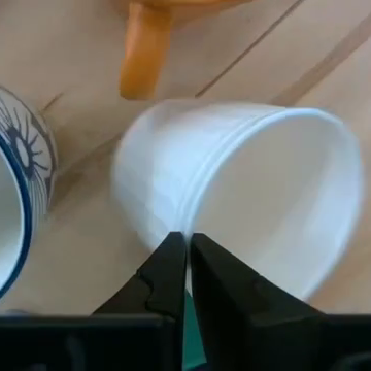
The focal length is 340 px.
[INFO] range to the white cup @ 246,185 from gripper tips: 5.9 centimetres
